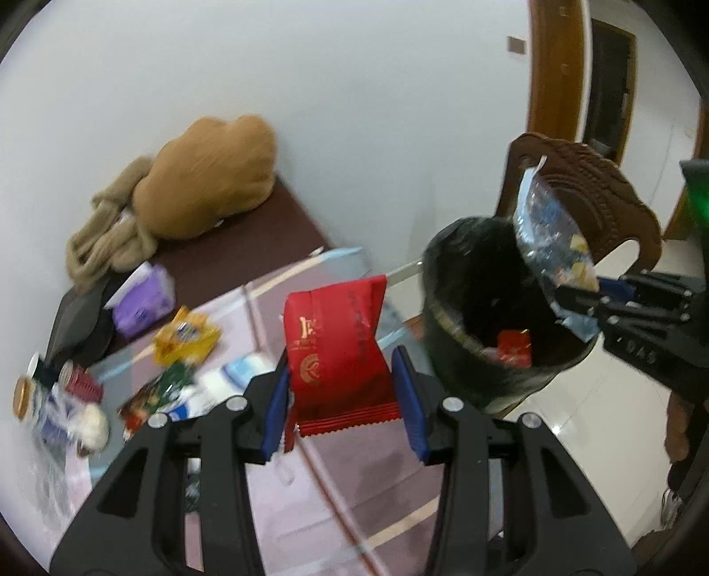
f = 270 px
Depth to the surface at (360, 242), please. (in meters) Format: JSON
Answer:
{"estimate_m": 1.176}
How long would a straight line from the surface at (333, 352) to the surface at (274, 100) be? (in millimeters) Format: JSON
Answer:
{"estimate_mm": 794}
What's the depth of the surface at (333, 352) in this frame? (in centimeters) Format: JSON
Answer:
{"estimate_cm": 10.5}
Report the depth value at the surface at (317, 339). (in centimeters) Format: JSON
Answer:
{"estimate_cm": 10.7}
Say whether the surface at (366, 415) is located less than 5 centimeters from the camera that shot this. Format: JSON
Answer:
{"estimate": false}
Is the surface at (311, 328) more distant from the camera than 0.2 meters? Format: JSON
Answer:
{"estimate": false}
